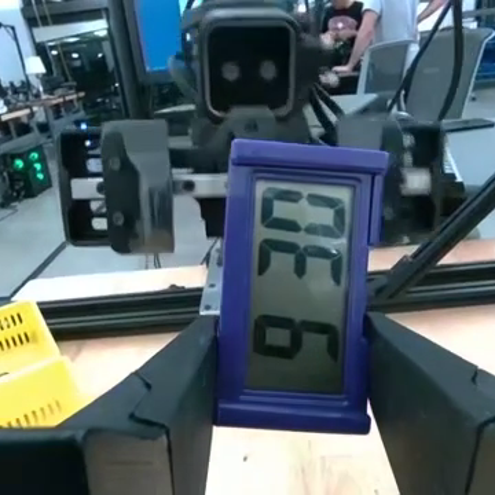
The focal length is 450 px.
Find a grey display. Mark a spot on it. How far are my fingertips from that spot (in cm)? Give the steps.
Where the fingertips would meet: pixel (286, 329), depth ~ 11.0 cm
Grey display: pixel (304, 212), depth ~ 9.0 cm
Forward = object depth - fingertip depth = 9.0 - 11.0 = -2.0 cm
Right of the fingertips ~ 0.2 cm
Down from the fingertips ~ -2.7 cm
Distance = sqrt(forward**2 + right**2 + down**2) = sqrt((-2.0)**2 + 0.2**2 + (-2.7)**2) = 3.4 cm
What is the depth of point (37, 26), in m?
4.95
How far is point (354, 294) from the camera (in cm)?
9.0
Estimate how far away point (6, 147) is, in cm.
450.1
